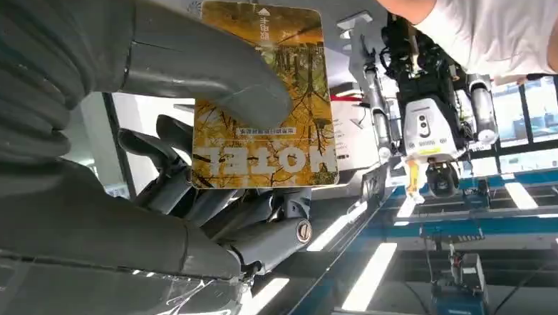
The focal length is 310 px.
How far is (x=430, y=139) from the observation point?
1790 mm

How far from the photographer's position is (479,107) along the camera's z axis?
1.693 meters

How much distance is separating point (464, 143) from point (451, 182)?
0.918 feet

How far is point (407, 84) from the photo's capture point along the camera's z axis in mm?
1849

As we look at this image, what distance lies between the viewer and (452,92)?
1833 mm

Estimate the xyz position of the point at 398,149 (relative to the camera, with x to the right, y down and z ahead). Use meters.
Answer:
(0.785, -0.050, 2.009)

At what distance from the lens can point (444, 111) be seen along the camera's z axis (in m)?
1.757

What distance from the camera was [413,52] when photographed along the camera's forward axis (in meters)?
1.923

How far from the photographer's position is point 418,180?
1919mm

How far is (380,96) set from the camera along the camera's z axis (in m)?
2.023

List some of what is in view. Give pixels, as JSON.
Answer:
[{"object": "yellow-brown hotel card", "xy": [271, 148]}]

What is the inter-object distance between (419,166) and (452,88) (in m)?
0.507

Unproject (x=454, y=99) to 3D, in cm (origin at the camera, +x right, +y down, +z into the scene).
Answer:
(105.5, -35.1, 183.6)
